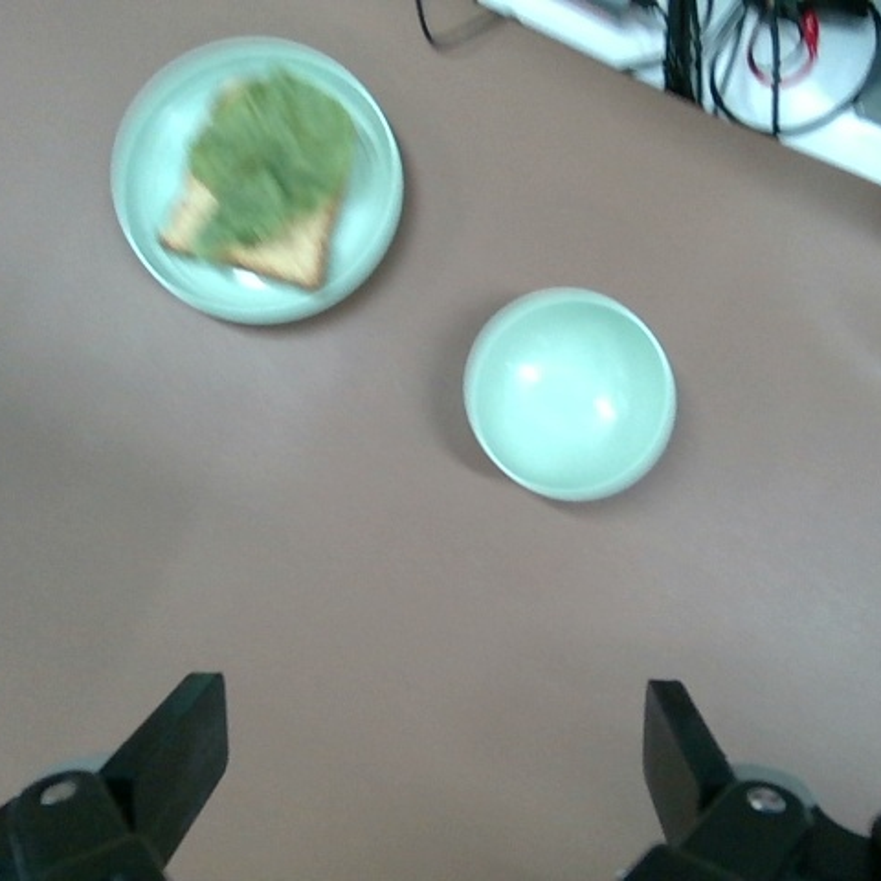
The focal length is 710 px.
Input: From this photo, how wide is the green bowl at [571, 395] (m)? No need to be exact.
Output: approximately 0.14m
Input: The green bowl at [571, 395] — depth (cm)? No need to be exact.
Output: approximately 51cm
